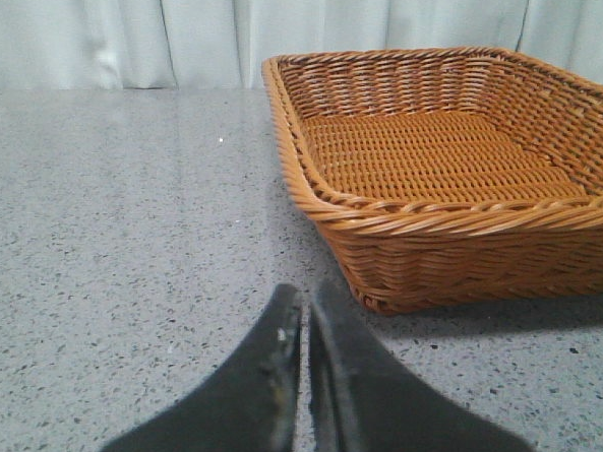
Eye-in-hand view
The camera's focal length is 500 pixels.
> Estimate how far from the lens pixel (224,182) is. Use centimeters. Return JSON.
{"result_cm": 37.0}
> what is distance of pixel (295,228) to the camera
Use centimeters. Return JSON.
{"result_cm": 30.8}
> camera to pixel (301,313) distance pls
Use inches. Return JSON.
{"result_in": 3.7}
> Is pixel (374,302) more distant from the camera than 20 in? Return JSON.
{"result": false}
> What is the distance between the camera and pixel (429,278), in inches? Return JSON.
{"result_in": 8.5}
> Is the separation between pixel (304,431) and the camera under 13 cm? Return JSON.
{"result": false}
